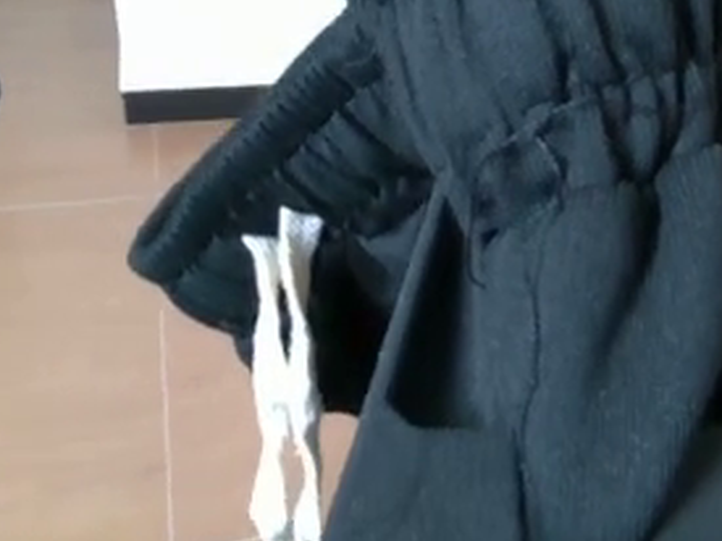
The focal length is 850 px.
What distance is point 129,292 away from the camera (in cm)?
169.5

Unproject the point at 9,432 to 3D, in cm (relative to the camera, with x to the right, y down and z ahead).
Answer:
(-56.6, 25.9, 146.7)

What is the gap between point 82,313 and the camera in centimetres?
165.2

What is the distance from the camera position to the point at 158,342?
1623 millimetres

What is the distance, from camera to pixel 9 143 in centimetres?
196.5

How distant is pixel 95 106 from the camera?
211.4cm

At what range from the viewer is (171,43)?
2.06m

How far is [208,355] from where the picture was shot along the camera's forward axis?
1612 mm

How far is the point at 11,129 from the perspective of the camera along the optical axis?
78.85 inches

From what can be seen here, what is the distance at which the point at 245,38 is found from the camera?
205.4cm
